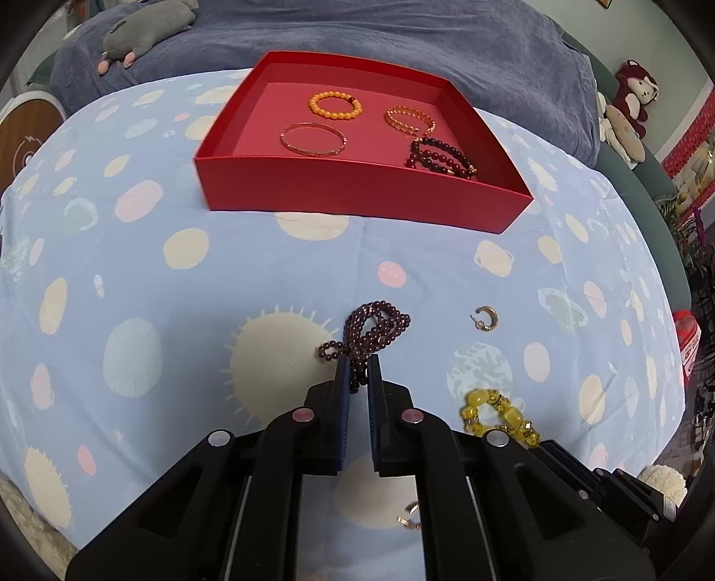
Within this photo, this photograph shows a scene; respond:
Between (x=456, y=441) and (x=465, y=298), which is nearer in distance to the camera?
(x=456, y=441)

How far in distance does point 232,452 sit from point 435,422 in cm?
6.0

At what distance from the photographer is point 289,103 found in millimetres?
250

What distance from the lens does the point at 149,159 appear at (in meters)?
0.18

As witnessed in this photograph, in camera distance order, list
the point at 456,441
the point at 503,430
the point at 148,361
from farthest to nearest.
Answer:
1. the point at 503,430
2. the point at 148,361
3. the point at 456,441

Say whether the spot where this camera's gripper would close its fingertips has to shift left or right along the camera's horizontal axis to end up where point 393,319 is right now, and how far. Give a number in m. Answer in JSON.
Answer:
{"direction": "right", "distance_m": 0.021}

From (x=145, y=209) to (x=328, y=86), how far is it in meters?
0.27

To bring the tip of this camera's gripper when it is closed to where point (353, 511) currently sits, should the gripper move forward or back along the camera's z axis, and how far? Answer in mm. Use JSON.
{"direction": "back", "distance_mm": 22}

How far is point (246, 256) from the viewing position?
0.529 ft

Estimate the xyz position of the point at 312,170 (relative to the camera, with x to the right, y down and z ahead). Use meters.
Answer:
(-0.026, -0.070, 0.149)

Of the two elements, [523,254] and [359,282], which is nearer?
[359,282]

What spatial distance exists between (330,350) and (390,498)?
0.09 meters

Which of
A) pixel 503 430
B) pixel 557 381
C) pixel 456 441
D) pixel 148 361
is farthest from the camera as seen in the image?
pixel 557 381

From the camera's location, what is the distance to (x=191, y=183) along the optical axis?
0.18 metres

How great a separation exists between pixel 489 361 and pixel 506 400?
3.0 cm

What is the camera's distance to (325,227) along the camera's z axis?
18.2cm

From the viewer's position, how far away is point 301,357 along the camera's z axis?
5.60 inches

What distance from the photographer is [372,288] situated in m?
0.17

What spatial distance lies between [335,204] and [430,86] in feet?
0.88

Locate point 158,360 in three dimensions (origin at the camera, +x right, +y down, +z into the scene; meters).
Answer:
(-0.112, 0.040, 0.122)

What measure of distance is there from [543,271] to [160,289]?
303 mm

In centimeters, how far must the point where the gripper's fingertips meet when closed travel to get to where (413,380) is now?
4.0

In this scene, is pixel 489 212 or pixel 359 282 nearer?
pixel 359 282

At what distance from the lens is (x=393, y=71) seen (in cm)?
27.0

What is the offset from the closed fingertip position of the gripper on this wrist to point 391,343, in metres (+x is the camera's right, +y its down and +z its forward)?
(0.020, -0.004, 0.025)

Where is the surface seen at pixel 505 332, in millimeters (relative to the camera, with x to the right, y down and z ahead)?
(105, 30, 174)

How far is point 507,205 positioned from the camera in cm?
18.1
